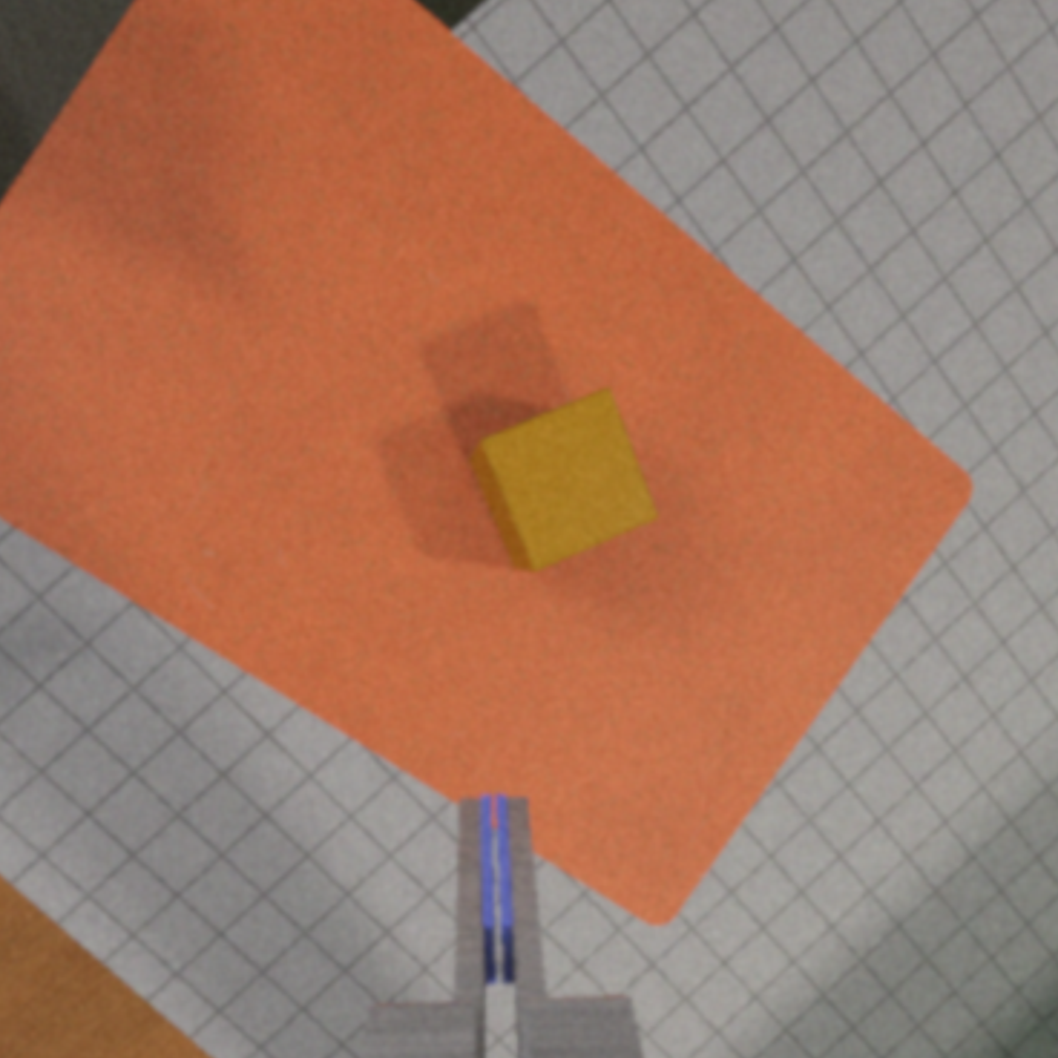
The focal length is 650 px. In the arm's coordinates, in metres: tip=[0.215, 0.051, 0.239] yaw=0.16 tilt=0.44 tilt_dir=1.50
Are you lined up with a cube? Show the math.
Cube: pixel (562, 481)
Spot straight below the gripper: (448, 669)
Error right in the image: about 0.044 m
Error up in the image: about 0.080 m
Image right, in the arm's axes = (cos(yaw), sin(yaw)) = (cos(0.16), sin(0.16)) = (0.987, 0.159)
Image up, in the arm's axes = (-sin(yaw), cos(yaw)) = (-0.159, 0.987)
Move = error right * image right + error up * image up = 0.044 * (0.987, 0.159) + 0.080 * (-0.159, 0.987) = (0.031, 0.086) m
New position = tip + move = (0.215, 0.051) + (0.031, 0.086) = (0.246, 0.137) m
Distance to move = sqrt(0.031^2 + 0.086^2) = 0.091 m
Lined up (within 0.02 m)? 0.091 >= 0.02, so no
